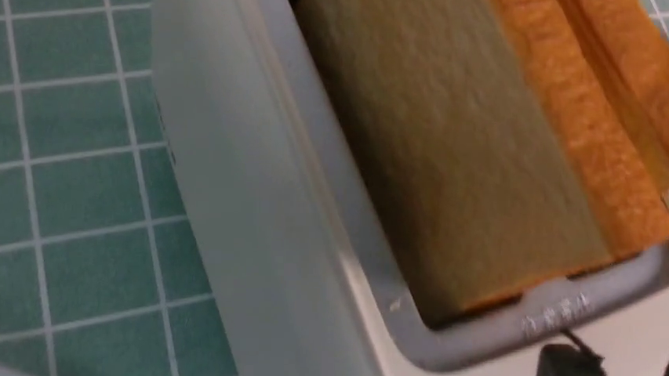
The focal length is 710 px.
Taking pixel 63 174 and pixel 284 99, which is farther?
pixel 63 174

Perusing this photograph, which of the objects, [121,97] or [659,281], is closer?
[659,281]

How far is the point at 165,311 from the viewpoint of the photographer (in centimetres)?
30.8

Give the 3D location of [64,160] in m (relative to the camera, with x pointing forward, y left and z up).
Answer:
(0.326, 0.122, 0.012)

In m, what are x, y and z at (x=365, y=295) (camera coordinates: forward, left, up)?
(0.161, -0.007, -0.025)

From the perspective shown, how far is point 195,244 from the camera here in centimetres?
32.2

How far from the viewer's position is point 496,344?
0.167 m

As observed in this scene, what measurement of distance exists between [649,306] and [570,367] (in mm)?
92

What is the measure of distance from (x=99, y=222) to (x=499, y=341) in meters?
0.209

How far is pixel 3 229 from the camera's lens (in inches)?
12.15

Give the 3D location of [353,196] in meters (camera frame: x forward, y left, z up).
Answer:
(0.172, -0.005, -0.002)

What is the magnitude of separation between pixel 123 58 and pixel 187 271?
0.373 feet

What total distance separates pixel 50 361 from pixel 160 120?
0.117 meters

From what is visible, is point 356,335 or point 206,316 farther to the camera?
point 206,316

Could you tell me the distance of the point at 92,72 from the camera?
1.138 ft

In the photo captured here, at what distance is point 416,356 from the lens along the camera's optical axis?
160mm

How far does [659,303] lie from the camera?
183 millimetres

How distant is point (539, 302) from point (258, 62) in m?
0.093

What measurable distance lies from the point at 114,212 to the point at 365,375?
19.6 centimetres

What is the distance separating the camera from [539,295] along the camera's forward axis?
0.176 m

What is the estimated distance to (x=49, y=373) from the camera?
28.9cm
